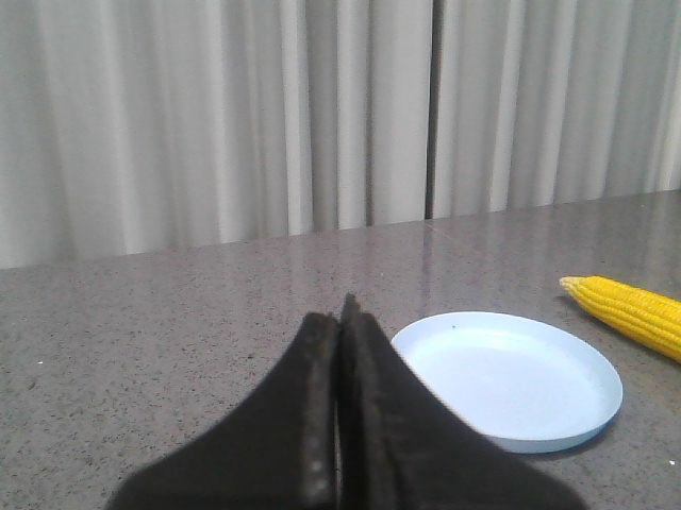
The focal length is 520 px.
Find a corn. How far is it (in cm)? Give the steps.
Location: (646, 316)
Opposite edges: (616, 328), (636, 288)
Size in the image = √((636 - 616)² + (328 - 288)²) = 45 px
Actual size ≈ 4.3 cm
Depth = focal length · actual size / size in the image = 520 · 4.3 / 45 = 49.7 cm
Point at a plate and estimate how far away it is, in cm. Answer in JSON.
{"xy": [518, 377], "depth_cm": 44.2}
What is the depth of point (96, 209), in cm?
74.4
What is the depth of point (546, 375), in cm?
44.4
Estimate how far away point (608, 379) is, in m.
0.418
